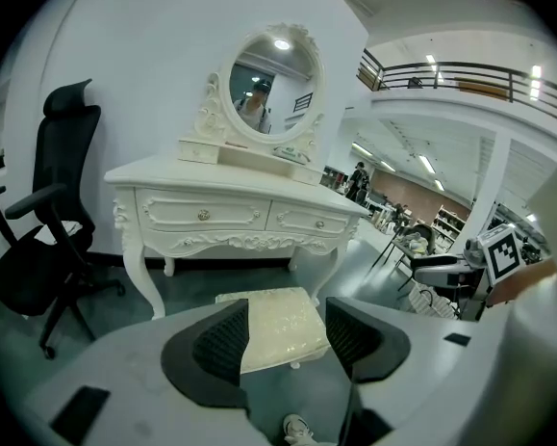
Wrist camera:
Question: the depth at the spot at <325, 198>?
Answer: approximately 54.1 centimeters

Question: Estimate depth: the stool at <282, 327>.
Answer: approximately 38.6 centimeters

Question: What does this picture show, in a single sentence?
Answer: It shows a gripper's view of a decorative white vanity with a mirror and a padded seat, set in a large open workspace.

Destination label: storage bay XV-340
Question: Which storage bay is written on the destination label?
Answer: The label gives storage bay XV-340.

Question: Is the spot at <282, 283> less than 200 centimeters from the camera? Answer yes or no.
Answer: yes

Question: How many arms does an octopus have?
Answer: An octopus has eight arms.

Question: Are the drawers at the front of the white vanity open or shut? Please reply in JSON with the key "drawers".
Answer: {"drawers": "shut"}

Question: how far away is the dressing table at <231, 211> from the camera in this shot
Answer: approximately 42.1 centimeters

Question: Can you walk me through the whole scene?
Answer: An ornate white dressing table with an oval mirror stands against a pale wall, with a cream padded stool in front of it and a black office chair to the left. On the right, the room opens into a large, bright workspace with cluttered tables, ceiling lights and a railed upper level. Dark gripper fingers reach in from the bottom of the view.

